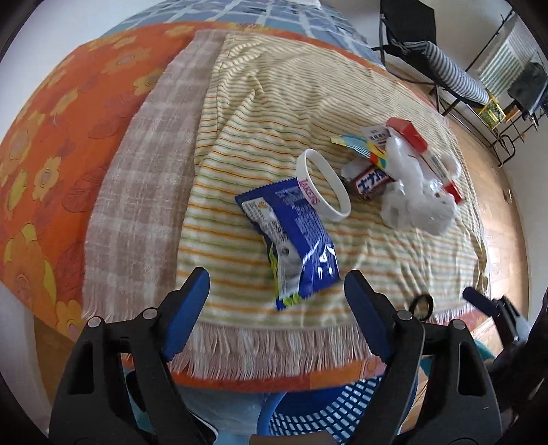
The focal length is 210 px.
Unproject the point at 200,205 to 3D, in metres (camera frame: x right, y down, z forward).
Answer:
(-0.060, -0.009, 0.163)

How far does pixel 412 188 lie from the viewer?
0.575 feet

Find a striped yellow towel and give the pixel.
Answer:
[274,113]

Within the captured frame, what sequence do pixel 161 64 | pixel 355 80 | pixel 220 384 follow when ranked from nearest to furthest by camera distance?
pixel 220 384, pixel 161 64, pixel 355 80

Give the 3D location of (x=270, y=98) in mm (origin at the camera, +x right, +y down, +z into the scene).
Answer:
(-6, -142, 226)

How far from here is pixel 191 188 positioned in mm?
165

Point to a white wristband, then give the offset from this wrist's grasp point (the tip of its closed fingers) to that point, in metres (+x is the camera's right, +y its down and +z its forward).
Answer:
[324, 186], offset (0.048, -0.063, 0.068)

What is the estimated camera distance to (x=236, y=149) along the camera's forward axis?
19.1 cm

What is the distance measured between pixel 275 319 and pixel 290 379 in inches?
2.34

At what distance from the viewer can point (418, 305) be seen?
0.595 ft

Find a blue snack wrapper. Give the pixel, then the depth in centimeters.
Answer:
(294, 239), 14.9 centimeters

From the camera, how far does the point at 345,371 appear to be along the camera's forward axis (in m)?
0.149

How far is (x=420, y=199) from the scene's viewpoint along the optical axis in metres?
0.164

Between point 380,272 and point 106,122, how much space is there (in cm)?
36.0

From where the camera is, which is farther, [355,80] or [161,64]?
[355,80]

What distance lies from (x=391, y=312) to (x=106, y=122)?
0.323 metres

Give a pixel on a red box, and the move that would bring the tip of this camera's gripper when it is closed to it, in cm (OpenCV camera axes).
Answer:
[421,144], offset (16.9, -11.8, 6.0)

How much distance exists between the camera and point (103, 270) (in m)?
0.131

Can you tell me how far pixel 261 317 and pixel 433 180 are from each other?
233 millimetres

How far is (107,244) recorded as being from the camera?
0.138 metres

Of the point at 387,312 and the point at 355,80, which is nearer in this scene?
the point at 387,312

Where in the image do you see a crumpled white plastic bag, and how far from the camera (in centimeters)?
(411, 191), 17.2 centimeters

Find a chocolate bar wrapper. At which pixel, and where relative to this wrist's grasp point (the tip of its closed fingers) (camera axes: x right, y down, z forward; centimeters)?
(371, 180), offset (10.0, -7.2, 7.1)
